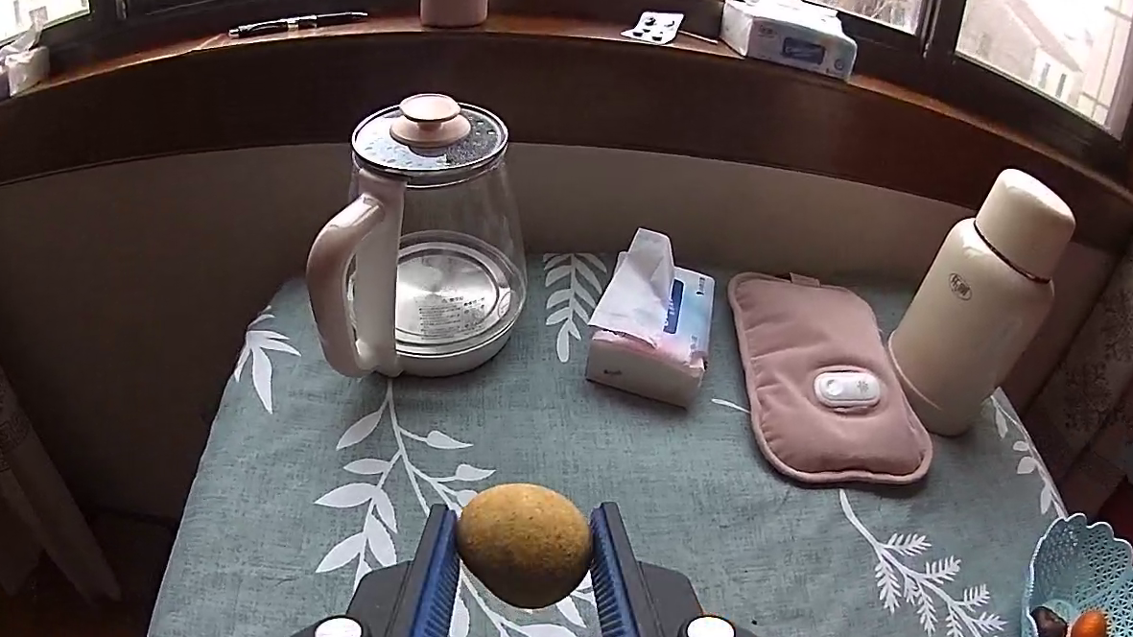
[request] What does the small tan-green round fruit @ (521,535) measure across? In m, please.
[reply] My estimate is 0.027 meters.
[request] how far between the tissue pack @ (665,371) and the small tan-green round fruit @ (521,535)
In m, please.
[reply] My estimate is 0.360 meters.
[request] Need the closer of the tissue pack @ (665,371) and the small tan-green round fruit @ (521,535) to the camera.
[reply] Closer: the small tan-green round fruit
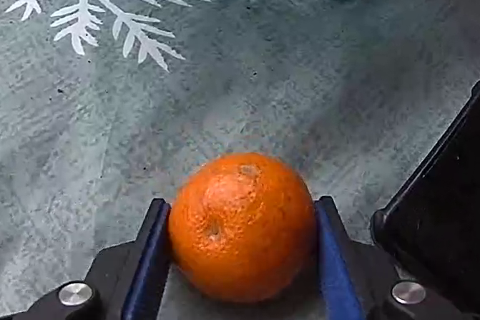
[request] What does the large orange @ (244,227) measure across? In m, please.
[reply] My estimate is 0.038 meters.
